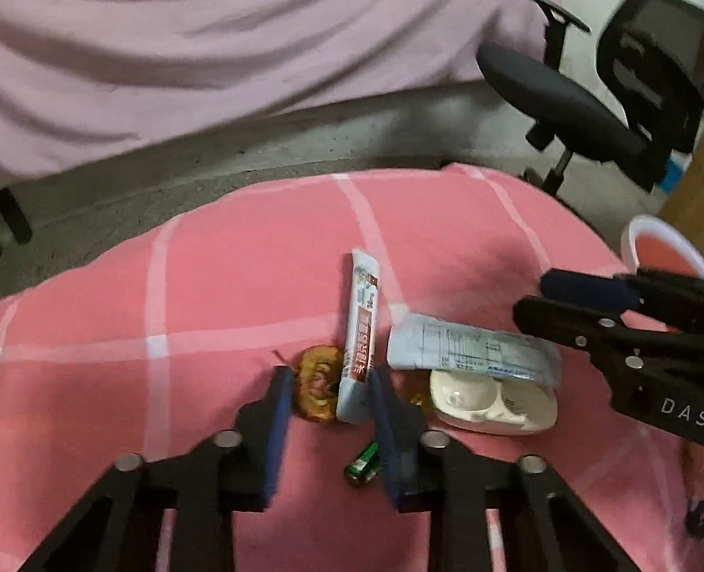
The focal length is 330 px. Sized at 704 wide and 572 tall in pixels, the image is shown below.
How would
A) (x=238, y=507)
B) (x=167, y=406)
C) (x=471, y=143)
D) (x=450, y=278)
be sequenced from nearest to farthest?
1. (x=238, y=507)
2. (x=167, y=406)
3. (x=450, y=278)
4. (x=471, y=143)

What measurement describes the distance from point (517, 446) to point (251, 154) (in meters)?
1.010

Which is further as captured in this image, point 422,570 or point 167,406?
point 167,406

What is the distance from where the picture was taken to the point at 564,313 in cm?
12.8

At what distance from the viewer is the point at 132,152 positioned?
74.2cm

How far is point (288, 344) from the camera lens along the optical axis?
12.8 cm

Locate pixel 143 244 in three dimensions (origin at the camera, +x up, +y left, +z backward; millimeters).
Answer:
(23, 110, -151)

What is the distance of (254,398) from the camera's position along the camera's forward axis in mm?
112

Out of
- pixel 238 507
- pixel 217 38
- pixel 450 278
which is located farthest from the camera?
pixel 217 38

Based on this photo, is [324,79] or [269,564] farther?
[324,79]

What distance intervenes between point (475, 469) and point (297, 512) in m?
0.059

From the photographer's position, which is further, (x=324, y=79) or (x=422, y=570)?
(x=324, y=79)

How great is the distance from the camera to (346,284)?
5.85 inches

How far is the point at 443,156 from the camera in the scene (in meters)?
1.156

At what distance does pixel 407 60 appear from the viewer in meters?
0.763

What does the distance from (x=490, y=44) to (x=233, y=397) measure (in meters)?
0.979

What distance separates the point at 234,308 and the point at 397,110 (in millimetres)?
1016

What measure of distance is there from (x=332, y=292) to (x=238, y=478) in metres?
0.092

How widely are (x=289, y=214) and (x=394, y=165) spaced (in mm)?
986

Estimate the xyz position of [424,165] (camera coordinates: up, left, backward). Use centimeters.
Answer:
(42.1, -25.9, -109.3)

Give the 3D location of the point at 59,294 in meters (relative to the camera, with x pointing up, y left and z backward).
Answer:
(-0.004, 0.150, -0.122)

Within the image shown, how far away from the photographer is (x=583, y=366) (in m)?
0.135

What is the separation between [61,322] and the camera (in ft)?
0.372
